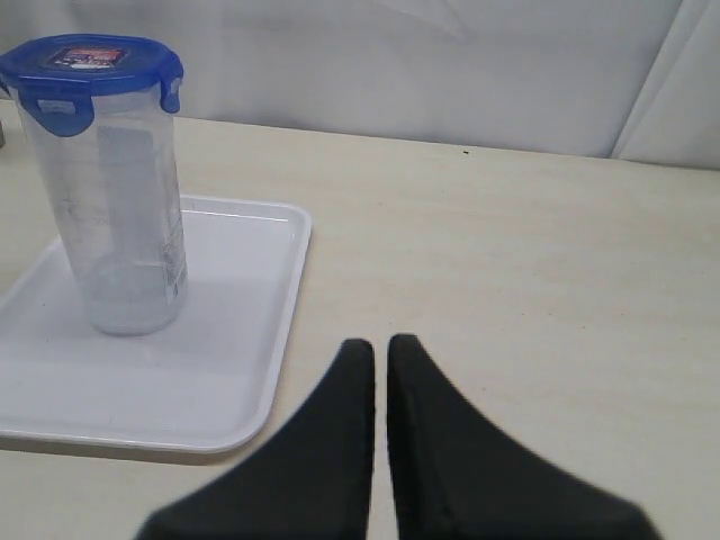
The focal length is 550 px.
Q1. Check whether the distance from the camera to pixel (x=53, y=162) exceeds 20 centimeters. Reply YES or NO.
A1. YES

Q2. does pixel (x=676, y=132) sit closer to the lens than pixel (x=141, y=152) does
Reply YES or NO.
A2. NO

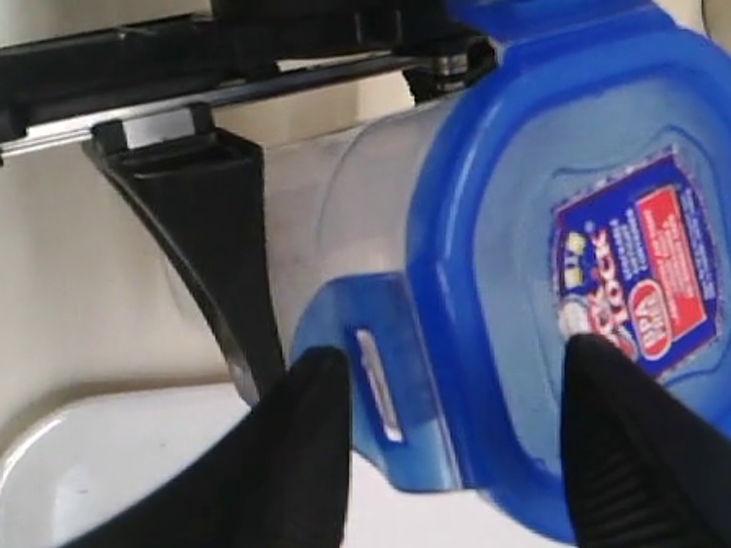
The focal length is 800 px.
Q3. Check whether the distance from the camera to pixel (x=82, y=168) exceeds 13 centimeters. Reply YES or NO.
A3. YES

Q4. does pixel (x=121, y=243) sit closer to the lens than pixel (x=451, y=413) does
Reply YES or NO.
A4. NO

